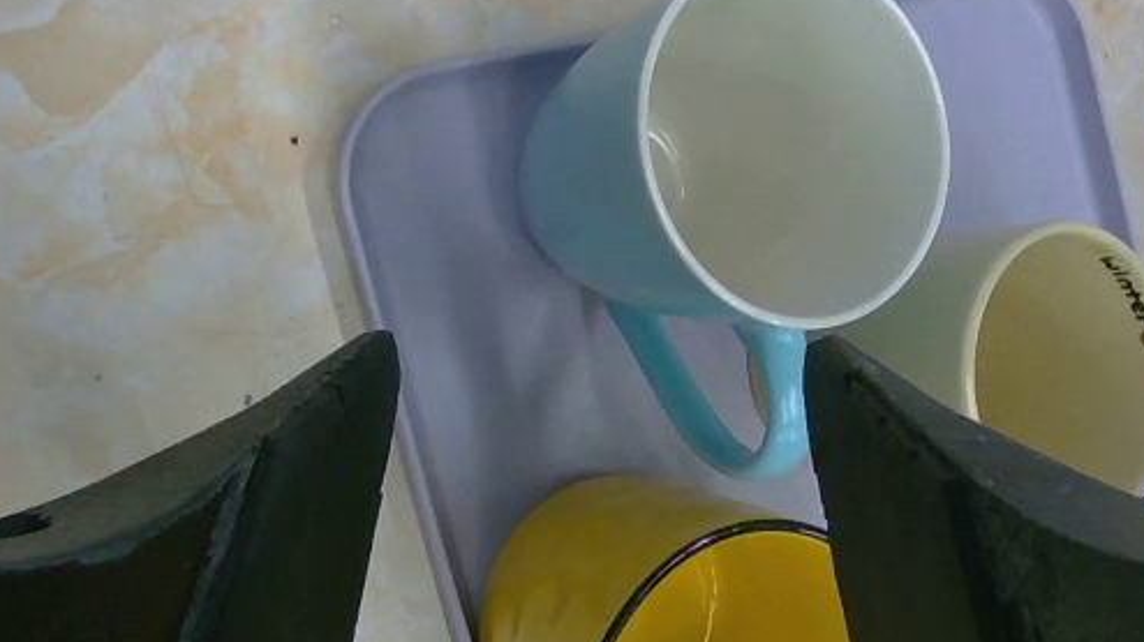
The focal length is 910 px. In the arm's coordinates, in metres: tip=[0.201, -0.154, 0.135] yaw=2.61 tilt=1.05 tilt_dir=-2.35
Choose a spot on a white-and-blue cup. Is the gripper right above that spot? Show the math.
White-and-blue cup: pixel (736, 162)
Going straight down, the gripper lands at: (442, 360)
Offset right in the picture ~ 0.077 m
Offset up in the picture ~ 0.057 m
Picture right, in the arm's axes = (cos(yaw), sin(yaw)) = (cos(2.61), sin(2.61)) = (-0.862, 0.507)
Picture up, in the arm's axes = (-sin(yaw), cos(yaw)) = (-0.507, -0.862)
Move = offset right * picture right + offset up * picture up = 0.077 * (-0.862, 0.507) + 0.057 * (-0.507, -0.862) = (-0.095, -0.010) m
Target = tip + move = (0.201, -0.154) + (-0.095, -0.010) = (0.106, -0.164) m
Length of the move = sqrt((-0.095)**2 + (-0.010)**2) = 0.096 m
Lined up (within 0.02 m)? 0.096 >= 0.02, so no
